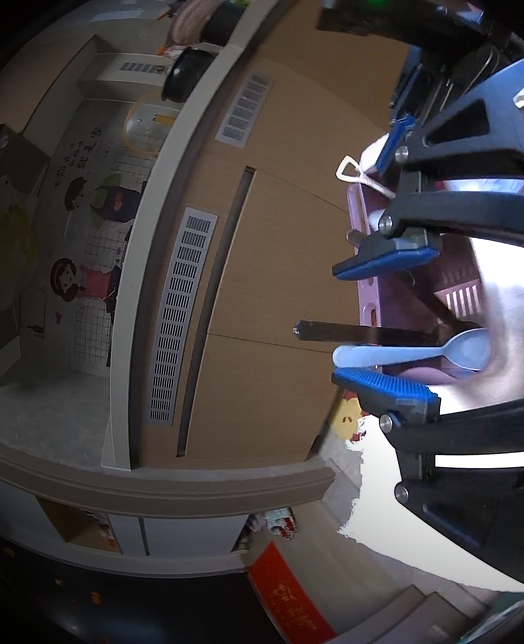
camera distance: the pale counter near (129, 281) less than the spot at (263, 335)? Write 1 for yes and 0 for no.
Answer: 1
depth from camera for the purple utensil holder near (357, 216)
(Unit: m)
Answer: 0.195
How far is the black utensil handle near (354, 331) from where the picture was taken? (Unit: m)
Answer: 0.149
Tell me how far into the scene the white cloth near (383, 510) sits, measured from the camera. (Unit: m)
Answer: 0.204
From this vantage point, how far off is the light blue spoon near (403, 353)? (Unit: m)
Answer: 0.145
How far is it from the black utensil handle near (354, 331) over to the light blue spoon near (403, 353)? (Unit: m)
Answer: 0.037
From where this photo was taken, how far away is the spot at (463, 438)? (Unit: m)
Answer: 0.044
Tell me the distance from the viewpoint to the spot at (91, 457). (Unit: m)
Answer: 0.567
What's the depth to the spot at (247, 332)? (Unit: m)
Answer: 0.672
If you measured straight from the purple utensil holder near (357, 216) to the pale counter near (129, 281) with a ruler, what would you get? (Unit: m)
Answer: 0.492
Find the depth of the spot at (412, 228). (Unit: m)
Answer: 0.068
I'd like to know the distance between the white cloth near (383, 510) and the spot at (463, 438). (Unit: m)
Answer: 0.258
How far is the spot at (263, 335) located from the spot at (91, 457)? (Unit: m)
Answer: 0.725
